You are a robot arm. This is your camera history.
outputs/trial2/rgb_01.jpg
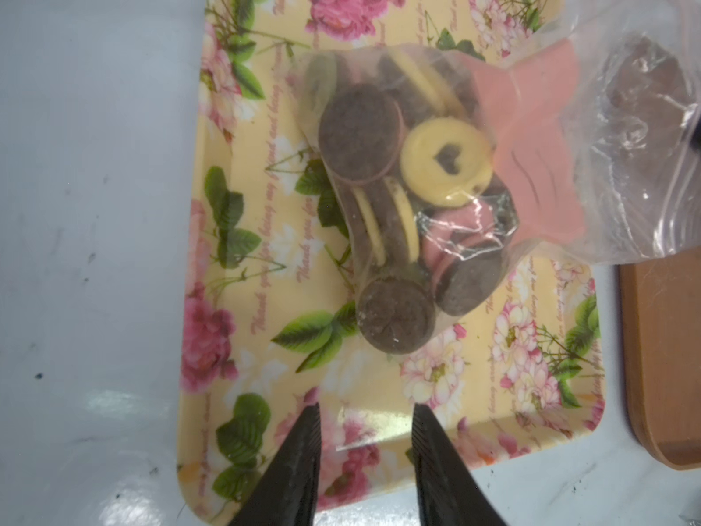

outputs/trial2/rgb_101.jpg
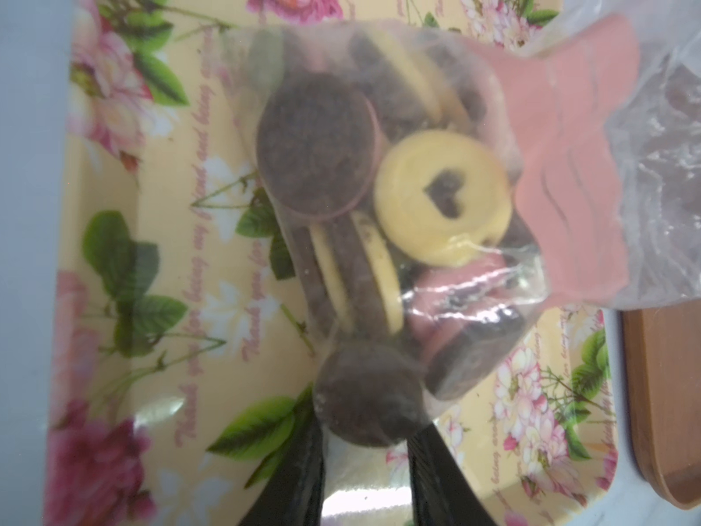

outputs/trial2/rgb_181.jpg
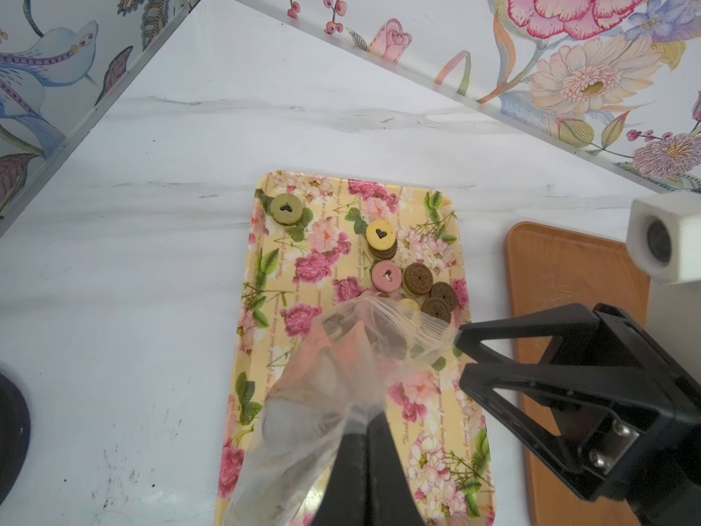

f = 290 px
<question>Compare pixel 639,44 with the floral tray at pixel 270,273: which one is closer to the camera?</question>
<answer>The floral tray at pixel 270,273.</answer>
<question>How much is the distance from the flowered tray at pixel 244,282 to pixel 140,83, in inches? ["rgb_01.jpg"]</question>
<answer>3.2 inches.</answer>
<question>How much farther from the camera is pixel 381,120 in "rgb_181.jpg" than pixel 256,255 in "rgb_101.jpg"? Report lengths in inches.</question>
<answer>10.4 inches.</answer>
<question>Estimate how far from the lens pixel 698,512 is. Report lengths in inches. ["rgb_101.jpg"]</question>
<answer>7.6 inches.</answer>
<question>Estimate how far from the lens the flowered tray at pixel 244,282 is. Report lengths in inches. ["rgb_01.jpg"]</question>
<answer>4.7 inches.</answer>
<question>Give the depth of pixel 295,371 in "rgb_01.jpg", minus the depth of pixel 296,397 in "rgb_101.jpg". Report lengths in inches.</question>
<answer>1.0 inches.</answer>
